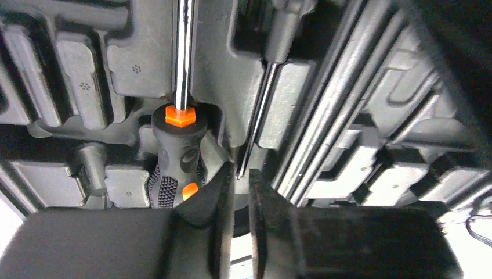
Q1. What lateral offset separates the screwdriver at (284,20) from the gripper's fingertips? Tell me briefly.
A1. Close to 0.7 inches to the right.

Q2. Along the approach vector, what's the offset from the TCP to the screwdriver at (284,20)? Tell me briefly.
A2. 0.3 inches forward.

